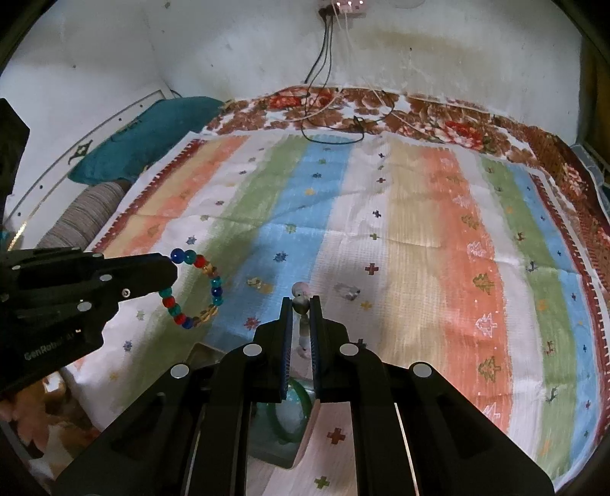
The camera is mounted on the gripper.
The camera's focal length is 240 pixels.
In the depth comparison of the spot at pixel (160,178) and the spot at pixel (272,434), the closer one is the spot at pixel (272,434).
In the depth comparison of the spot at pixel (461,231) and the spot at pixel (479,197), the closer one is the spot at pixel (461,231).
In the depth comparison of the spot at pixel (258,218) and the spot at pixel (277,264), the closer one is the spot at pixel (277,264).
